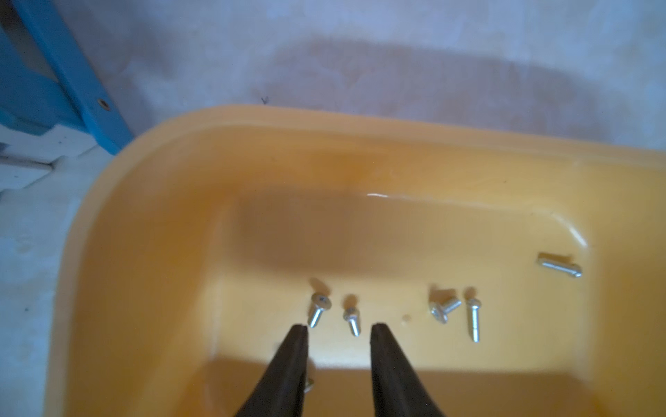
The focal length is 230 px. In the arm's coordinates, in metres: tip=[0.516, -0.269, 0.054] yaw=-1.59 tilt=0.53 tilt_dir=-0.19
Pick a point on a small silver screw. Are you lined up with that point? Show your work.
Small silver screw: at (350, 316)
Spot straight below the gripper: (330, 307)
Gap right in the image ~ 0.010 m
Gap up in the image ~ -0.004 m
Image right, in the arm's axes = (cos(yaw), sin(yaw)) = (cos(-1.59), sin(-1.59)) = (-0.019, -1.000)
Image up, in the arm's axes = (-sin(yaw), cos(yaw)) = (1.000, -0.019)
Move = gap right * image right + gap up * image up = 0.010 * (-0.019, -1.000) + (-0.004) * (1.000, -0.019) = (-0.004, -0.010) m
Target = tip + move = (0.516, -0.269) + (-0.004, -0.010) = (0.512, -0.279) m
Length of the move = sqrt((-0.004)**2 + (-0.010)**2) = 0.011 m
Lined up (within 0.02 m)? 0.011 < 0.02, so yes
